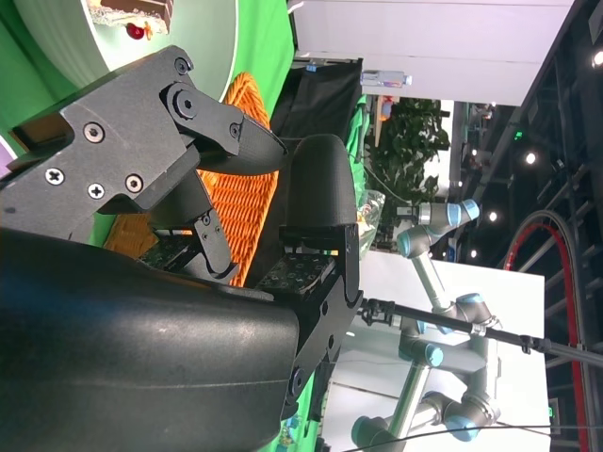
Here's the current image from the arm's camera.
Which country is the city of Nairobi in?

Nairobi is in Kenya.

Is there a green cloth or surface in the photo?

Yes, there is bright green covering beneath the plate and basket.

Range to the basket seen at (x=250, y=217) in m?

It's about 0.52 m away.

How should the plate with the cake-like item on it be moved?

Keep it level and move slowly

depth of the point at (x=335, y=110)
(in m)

1.22 m, roughly.

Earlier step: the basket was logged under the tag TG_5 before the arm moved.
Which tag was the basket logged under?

The basket was logged under the tag TG_5.

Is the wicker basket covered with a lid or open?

Open

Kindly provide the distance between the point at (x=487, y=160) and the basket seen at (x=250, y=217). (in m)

Just about 6.41 m.

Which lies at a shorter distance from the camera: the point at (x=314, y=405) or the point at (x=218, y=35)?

The closer one is the point at (x=218, y=35).

